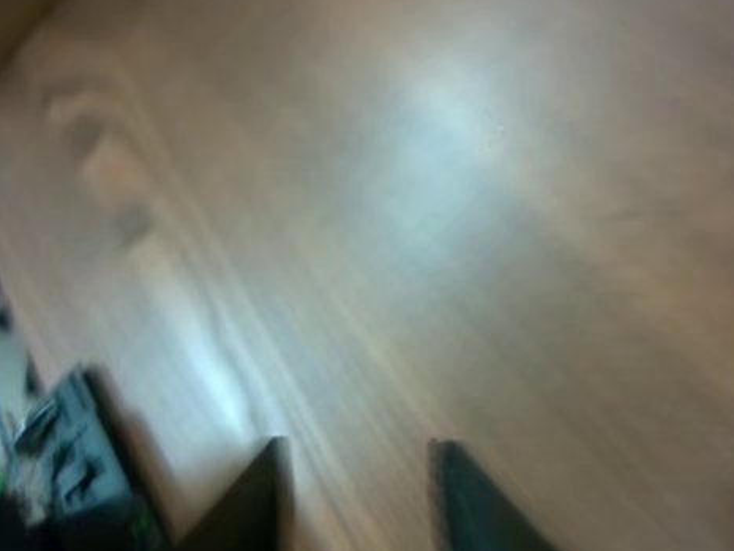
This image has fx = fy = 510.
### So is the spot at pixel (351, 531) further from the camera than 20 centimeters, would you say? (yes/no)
Yes

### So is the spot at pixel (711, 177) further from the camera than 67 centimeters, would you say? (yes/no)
No

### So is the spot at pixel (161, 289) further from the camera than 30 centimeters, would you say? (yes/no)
Yes

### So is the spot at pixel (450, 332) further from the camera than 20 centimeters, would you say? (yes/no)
Yes

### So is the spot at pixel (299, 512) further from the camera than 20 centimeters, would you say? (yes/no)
Yes

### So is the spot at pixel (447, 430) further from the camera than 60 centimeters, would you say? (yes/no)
No

